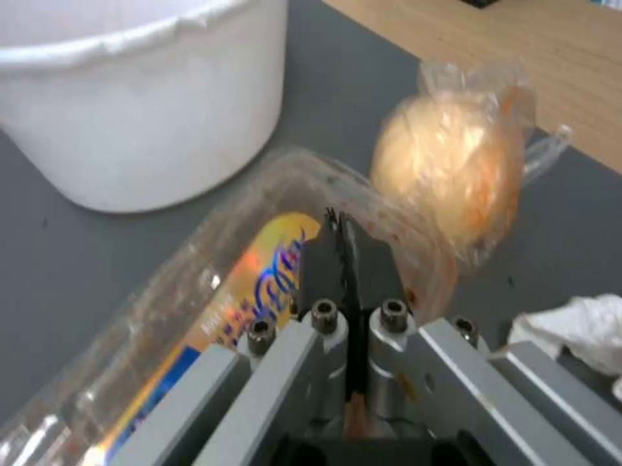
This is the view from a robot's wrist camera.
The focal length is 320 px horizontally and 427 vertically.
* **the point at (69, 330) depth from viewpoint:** 0.175 meters.
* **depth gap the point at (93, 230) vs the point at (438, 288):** 0.044 meters.
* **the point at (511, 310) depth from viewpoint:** 0.166 meters.
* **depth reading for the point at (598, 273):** 0.175 meters.
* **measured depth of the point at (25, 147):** 0.185 meters.
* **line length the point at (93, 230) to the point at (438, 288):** 0.221 meters.
